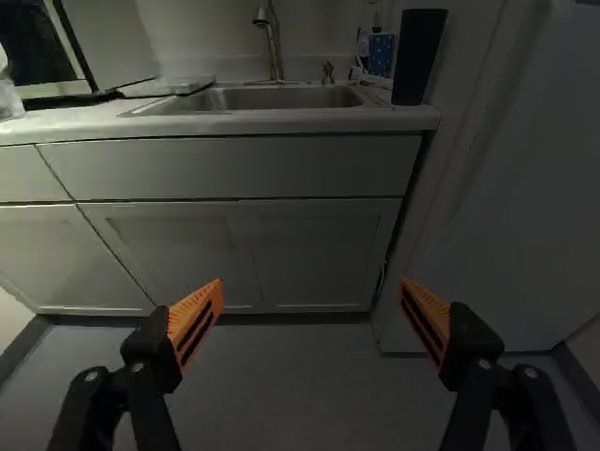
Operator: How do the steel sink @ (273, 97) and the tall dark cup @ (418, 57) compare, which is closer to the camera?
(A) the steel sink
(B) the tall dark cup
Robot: (B) the tall dark cup
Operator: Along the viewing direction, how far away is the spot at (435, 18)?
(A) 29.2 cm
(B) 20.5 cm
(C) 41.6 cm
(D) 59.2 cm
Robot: (C) 41.6 cm
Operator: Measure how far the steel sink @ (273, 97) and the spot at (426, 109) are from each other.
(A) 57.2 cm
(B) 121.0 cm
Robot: (A) 57.2 cm
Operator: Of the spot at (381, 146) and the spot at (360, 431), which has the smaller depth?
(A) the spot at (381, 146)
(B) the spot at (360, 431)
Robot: (A) the spot at (381, 146)
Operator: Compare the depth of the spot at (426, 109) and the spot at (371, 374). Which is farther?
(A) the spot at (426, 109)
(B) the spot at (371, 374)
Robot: (B) the spot at (371, 374)
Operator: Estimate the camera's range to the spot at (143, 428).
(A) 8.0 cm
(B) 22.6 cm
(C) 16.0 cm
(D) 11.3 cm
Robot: (A) 8.0 cm
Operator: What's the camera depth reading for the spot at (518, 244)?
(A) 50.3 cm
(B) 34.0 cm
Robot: (A) 50.3 cm
